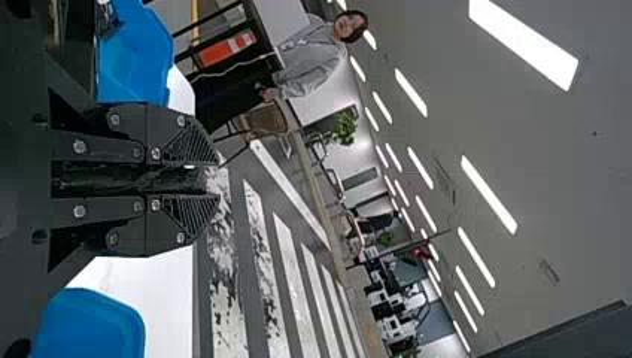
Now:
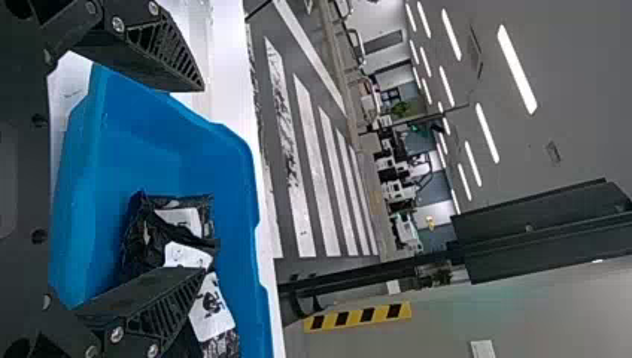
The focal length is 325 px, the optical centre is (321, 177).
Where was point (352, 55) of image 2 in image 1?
[332, 192]
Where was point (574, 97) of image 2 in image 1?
[550, 214]
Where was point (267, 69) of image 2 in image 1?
[245, 209]
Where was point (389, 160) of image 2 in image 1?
[381, 293]
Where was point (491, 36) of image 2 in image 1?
[456, 166]
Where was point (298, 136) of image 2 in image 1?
[279, 276]
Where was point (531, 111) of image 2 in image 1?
[512, 230]
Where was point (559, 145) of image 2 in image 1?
[553, 263]
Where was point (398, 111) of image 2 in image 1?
[383, 241]
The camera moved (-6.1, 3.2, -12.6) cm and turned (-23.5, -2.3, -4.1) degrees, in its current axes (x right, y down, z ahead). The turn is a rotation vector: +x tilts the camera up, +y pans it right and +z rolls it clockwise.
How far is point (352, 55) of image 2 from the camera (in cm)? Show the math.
In image 1: (332, 192)
Lens distortion: small
With the camera's turn undone = (332, 192) rotated by (23.5, 2.3, 4.1) degrees = (350, 54)
Disparity in x = 350 - 352 = -2 px, too small to triangulate
Estimated depth ≈ 869.6 cm
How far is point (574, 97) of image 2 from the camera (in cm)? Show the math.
In image 1: (550, 214)
Lens distortion: small
With the camera's turn undone = (550, 214) rotated by (23.5, 2.3, 4.1) degrees = (579, 95)
Disparity in x = 579 - 574 = 5 px, too small to triangulate
Estimated depth ≈ 316.0 cm
